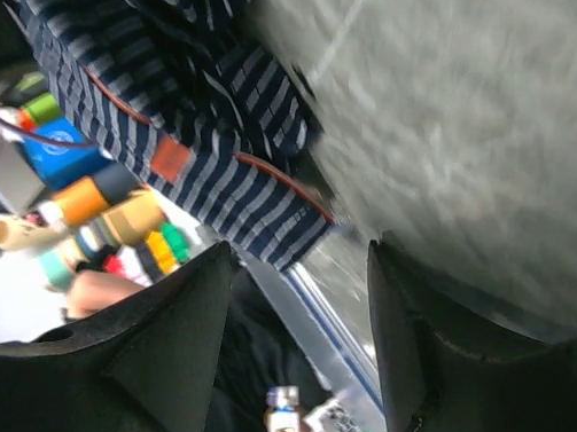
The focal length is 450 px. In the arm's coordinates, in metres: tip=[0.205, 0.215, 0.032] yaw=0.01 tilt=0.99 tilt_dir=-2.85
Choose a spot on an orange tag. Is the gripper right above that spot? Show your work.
Orange tag: at (171, 156)
Spot straight below the gripper: (352, 217)
Error right in the picture ≈ -0.046 m
Error up in the picture ≈ 0.016 m
Picture right, in the arm's axes = (cos(yaw), sin(yaw)) = (cos(0.01), sin(0.01)) = (1.000, 0.010)
Picture up, in the arm's axes = (-sin(yaw), cos(yaw)) = (-0.010, 1.000)
Move = error right * picture right + error up * picture up = -0.046 * (1.000, 0.010) + 0.016 * (-0.010, 1.000) = (-0.046, 0.016) m
Goal = tip + move = (0.205, 0.215) + (-0.046, 0.016) = (0.159, 0.231) m
Distance to move = sqrt((-0.046)^2 + 0.016^2) = 0.049 m
Lined up (within 0.02 m)? 0.049 >= 0.02, so no
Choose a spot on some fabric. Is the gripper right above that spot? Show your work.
Fabric: at (130, 7)
Spot straight below the gripper: (352, 217)
Error right in the picture ≈ -0.069 m
Error up in the picture ≈ 0.054 m
Picture right, in the arm's axes = (cos(yaw), sin(yaw)) = (cos(0.01), sin(0.01)) = (1.000, 0.010)
Picture up, in the arm's axes = (-sin(yaw), cos(yaw)) = (-0.010, 1.000)
Move = error right * picture right + error up * picture up = -0.069 * (1.000, 0.010) + 0.054 * (-0.010, 1.000) = (-0.070, 0.053) m
Goal = tip + move = (0.205, 0.215) + (-0.070, 0.053) = (0.135, 0.268) m
Distance to move = sqrt((-0.070)^2 + 0.053^2) = 0.088 m
Lined up (within 0.02 m)? 0.088 >= 0.02, so no
